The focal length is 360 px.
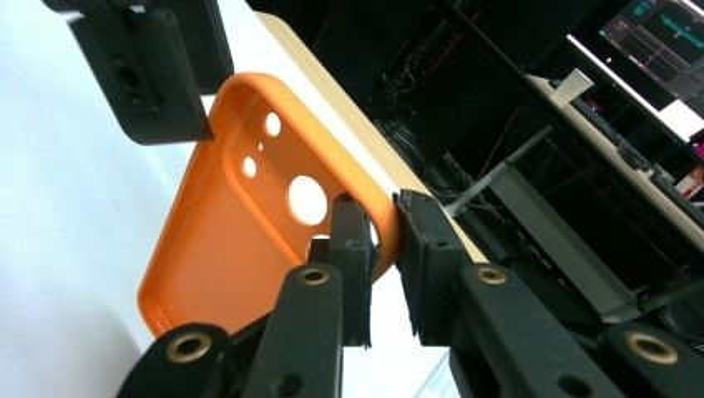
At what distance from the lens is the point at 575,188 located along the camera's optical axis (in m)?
1.612

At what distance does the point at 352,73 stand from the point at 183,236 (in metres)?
1.649

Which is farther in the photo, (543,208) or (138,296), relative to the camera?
(543,208)

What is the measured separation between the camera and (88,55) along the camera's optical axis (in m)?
0.092

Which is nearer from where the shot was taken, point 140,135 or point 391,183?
point 140,135

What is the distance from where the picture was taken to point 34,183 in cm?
22.5

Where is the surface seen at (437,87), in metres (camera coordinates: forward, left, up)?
(1.928, -0.462, 0.596)

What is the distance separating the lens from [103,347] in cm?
19.2

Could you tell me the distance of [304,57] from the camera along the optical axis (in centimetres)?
59.1

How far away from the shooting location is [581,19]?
1286mm

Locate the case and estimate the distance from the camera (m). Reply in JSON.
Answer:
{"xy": [224, 241], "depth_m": 0.137}

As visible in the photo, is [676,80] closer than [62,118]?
No

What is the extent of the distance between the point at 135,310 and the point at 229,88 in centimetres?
17.3

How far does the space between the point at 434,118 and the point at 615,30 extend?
826 mm

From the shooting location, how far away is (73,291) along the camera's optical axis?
20.1cm

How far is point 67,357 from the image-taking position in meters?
0.182

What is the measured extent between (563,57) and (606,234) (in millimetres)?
829

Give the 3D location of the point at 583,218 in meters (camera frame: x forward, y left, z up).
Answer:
(1.663, -1.078, -0.092)
